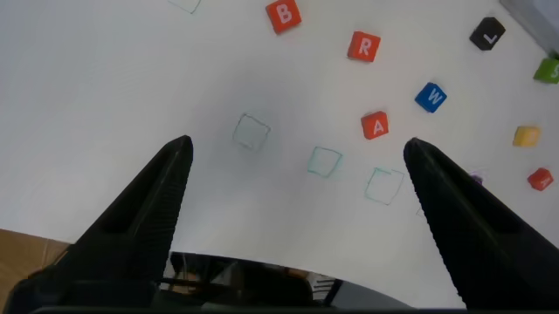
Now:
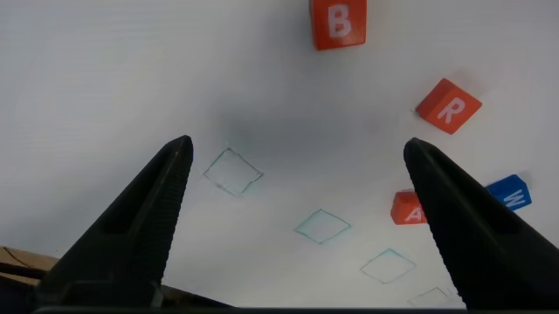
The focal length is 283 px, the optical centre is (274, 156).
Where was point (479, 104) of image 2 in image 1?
[379, 38]
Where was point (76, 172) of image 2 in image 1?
[149, 161]
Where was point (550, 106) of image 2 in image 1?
[423, 31]
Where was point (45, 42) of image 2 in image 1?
[128, 72]
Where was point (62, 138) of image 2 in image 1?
[139, 136]
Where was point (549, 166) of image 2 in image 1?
[447, 70]
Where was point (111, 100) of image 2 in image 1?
[167, 100]
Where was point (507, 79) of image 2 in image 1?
[390, 22]
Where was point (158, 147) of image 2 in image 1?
[200, 126]
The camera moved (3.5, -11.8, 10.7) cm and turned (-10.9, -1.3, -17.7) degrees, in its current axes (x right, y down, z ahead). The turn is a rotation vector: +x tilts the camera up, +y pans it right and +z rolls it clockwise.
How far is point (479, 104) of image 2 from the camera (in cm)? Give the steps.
In image 1: (379, 38)
Lens distortion: small
Corrected for the turn = (379, 38) rotated by (10.9, 1.3, 17.7) degrees = (440, 12)
Shift in y = 12 - 104 = -92 px
Pixels from centre = 12 - 156 = -144 px
Depth = (focal length × move down - pixels from centre × move ahead) / shift = (283 × (-11.8) - (-144) × 10.7) / (-92) = (-3339.4 - (-1540.8)) / (-92) = -1798.6 / (-92) = 19.6 cm
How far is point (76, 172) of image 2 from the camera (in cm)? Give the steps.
In image 1: (149, 161)
Lens distortion: small
Corrected for the turn = (149, 161) rotated by (10.9, 1.3, 17.7) degrees = (166, 69)
Shift in y = 69 - 172 = -103 px
Pixels from centre = 69 - 156 = -87 px
Depth = (focal length × move down - pixels from centre × move ahead) / shift = (283 × (-11.8) - (-87) × 10.7) / (-103) = (-3339.4 - (-930.9)) / (-103) = -2408.5 / (-103) = 23.4 cm
